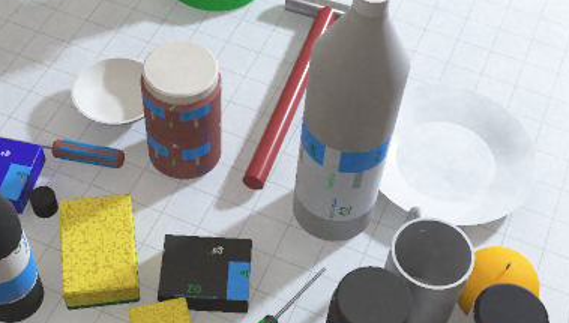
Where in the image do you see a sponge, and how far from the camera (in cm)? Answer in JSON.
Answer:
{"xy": [98, 251], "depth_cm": 86.3}

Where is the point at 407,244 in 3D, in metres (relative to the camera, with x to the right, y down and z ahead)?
(0.120, 0.081, 0.845)

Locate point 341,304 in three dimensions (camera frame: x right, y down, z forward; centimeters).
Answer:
(4.8, 12.1, 72.9)

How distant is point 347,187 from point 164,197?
0.218 m

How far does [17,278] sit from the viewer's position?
794 millimetres

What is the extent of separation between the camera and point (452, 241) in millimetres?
827

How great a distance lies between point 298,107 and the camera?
3.400 ft

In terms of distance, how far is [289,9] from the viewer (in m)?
1.121

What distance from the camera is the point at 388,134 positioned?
2.643 feet

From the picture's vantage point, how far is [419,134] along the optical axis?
3.337 feet

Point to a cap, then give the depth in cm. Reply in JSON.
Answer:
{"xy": [44, 202], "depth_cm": 90.8}

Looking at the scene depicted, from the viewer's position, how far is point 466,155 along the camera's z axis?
100.3cm

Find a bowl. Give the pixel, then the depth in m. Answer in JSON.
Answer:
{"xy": [110, 90], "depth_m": 1.029}

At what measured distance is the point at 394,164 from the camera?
3.237 feet
